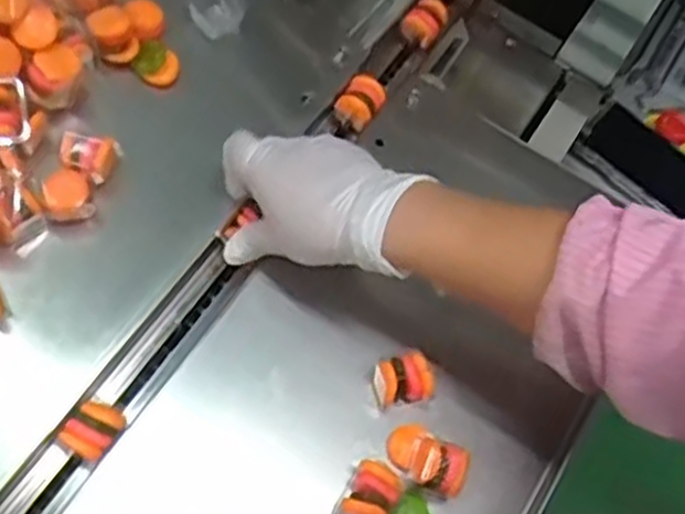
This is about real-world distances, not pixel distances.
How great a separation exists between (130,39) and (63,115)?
0.072m

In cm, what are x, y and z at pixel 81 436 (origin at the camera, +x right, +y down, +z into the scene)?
(-15.2, 10.4, 49.3)

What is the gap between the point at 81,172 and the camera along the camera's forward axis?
54.3 cm

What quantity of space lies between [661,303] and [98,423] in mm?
320

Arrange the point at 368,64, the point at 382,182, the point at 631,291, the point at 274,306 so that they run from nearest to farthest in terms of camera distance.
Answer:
the point at 631,291 < the point at 382,182 < the point at 274,306 < the point at 368,64

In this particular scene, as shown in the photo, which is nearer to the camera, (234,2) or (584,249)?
(584,249)

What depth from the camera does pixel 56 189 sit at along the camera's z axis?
54.1 centimetres

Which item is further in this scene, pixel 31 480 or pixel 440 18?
pixel 440 18

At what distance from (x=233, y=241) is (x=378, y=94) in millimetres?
170

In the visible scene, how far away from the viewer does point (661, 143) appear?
87.4 cm

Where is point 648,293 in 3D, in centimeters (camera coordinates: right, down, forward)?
(15.0, 1.8, 41.6)

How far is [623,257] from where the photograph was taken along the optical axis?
42.9 centimetres

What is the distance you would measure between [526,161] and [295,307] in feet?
0.800

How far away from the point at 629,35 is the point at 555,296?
0.538 meters

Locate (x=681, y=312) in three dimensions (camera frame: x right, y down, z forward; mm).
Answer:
(161, 27, 404)

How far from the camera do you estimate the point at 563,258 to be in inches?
16.93

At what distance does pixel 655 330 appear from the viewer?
1.357ft

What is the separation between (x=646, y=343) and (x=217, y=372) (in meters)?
0.285

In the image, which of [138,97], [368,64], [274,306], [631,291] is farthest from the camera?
[368,64]

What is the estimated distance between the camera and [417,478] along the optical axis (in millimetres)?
509

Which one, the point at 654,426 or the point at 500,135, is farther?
the point at 500,135

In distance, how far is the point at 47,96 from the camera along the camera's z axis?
0.570m

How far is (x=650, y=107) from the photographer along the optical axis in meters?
0.912
